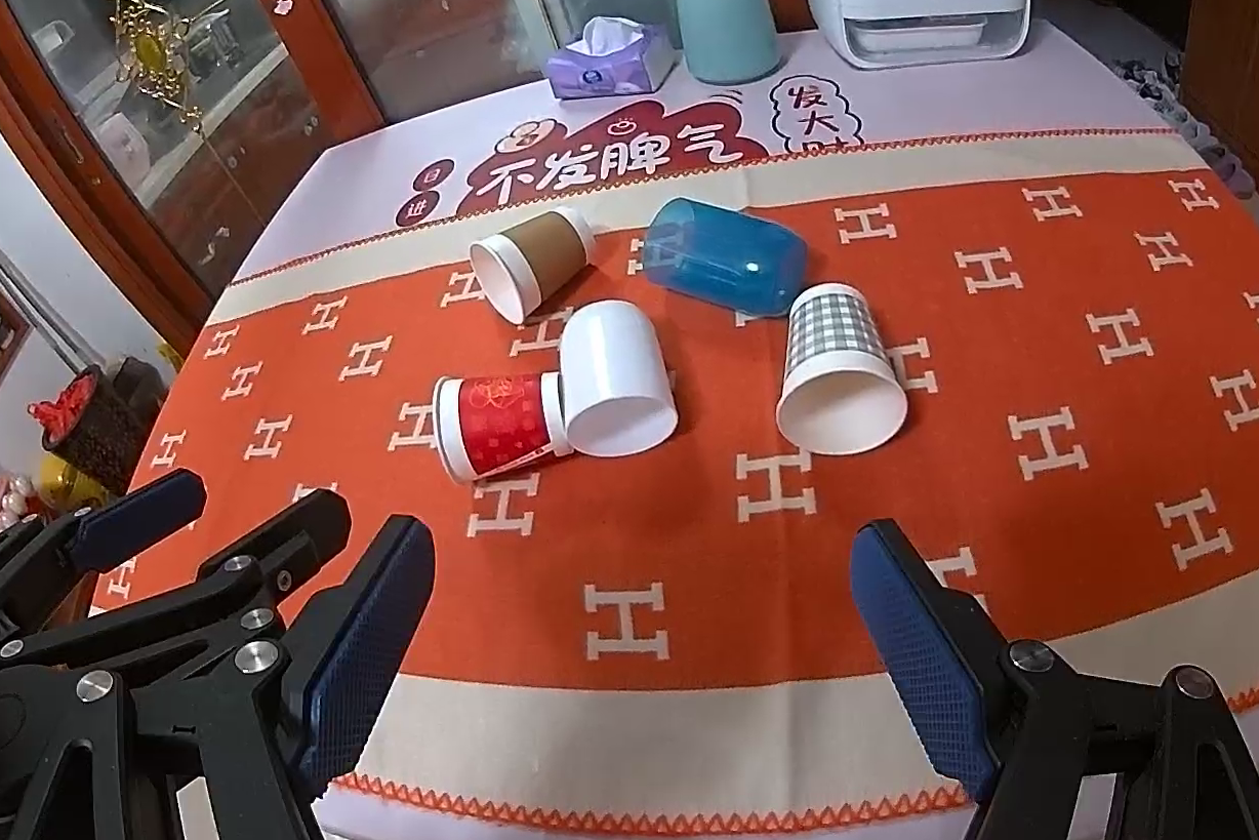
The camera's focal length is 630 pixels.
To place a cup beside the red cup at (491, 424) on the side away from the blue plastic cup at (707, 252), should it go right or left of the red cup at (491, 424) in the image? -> Left
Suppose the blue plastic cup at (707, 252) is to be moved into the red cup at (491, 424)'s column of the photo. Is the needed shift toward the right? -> No
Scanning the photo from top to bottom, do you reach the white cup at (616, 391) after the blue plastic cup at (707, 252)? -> Yes
